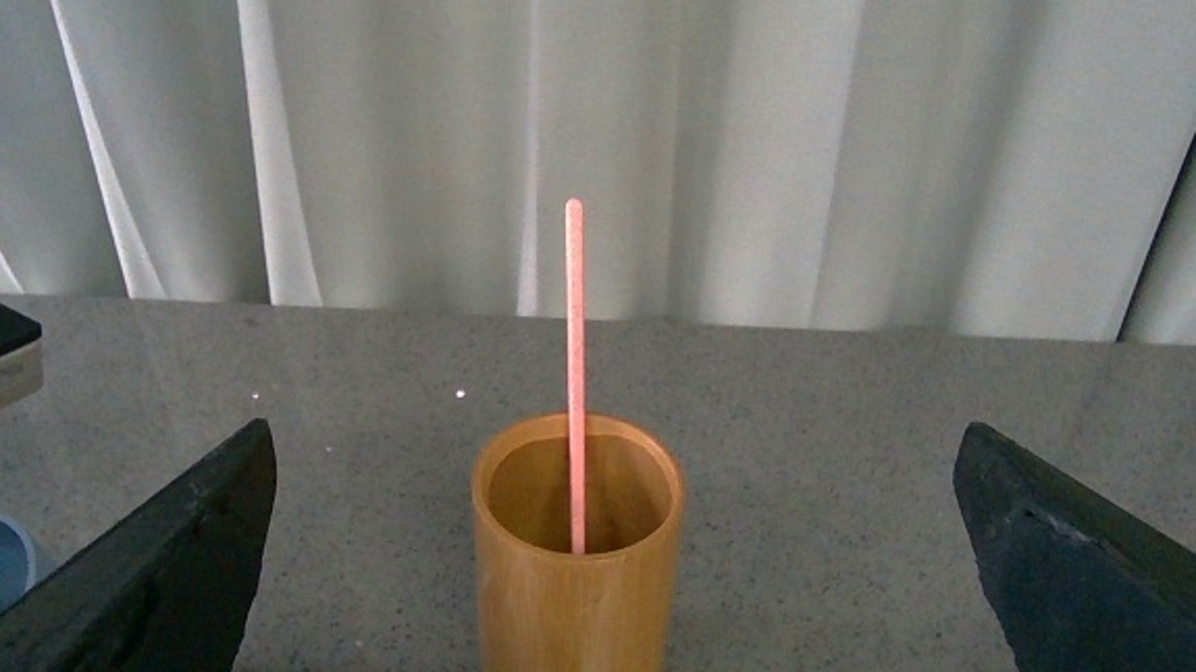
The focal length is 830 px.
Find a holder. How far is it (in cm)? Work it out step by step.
Position in the image: (579, 612)
Endpoints: (479, 580), (672, 580)
Size in pixels = 672 - 479 = 193 px
Physical size ~ 7.3 cm
Distance = focal length * physical size / size in pixels = 830 * 7.3 / 193 = 31.4 cm
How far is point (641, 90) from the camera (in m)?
0.553
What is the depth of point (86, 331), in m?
0.639
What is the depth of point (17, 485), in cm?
50.0
